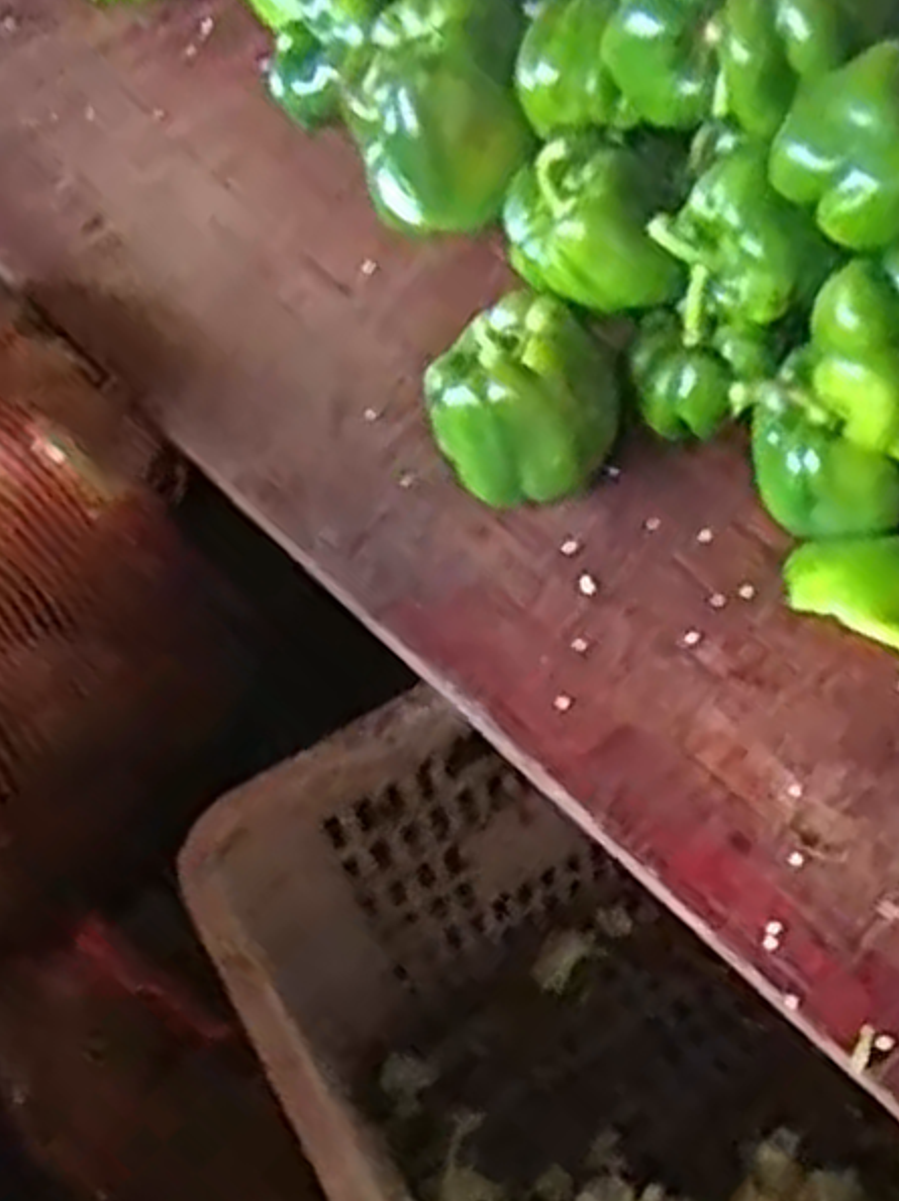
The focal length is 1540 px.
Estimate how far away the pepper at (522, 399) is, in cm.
66.2
